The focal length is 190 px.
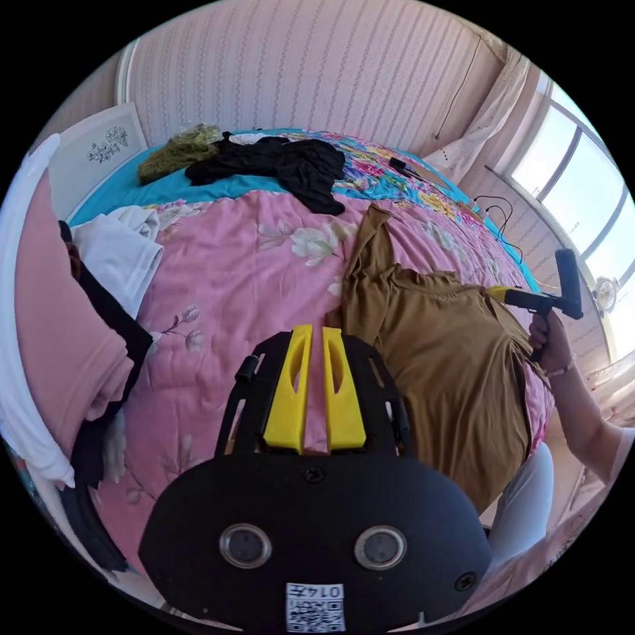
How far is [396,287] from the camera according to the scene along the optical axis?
0.316 metres

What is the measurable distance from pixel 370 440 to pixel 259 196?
465mm

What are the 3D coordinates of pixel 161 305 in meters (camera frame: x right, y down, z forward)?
(-0.224, -0.020, 0.220)

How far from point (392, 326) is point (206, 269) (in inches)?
11.77

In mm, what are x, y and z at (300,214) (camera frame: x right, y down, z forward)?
(-35, -213, 362)

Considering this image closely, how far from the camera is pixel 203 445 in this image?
0.159 meters

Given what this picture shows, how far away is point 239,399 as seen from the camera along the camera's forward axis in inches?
2.80

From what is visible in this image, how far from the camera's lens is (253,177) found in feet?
1.405

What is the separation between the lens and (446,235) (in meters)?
0.440

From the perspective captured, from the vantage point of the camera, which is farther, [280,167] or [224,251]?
[280,167]

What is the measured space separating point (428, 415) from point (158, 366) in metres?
0.369

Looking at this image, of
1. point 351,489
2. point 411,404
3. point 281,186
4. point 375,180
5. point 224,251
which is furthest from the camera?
point 375,180

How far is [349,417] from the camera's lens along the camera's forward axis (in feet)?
0.215

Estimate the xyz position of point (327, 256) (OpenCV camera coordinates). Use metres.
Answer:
(0.018, -0.106, 0.319)

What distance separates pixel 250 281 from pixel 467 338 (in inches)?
15.48

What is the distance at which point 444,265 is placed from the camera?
0.374 meters

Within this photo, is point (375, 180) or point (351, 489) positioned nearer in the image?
point (351, 489)

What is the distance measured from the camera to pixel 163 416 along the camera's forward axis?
16.5cm

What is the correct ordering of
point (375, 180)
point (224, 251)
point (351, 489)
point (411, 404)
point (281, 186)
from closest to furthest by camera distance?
point (351, 489) < point (411, 404) < point (224, 251) < point (281, 186) < point (375, 180)

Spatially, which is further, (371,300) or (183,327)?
(371,300)

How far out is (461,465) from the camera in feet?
0.580

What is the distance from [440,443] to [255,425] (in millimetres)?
269

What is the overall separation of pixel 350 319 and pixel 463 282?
336 millimetres
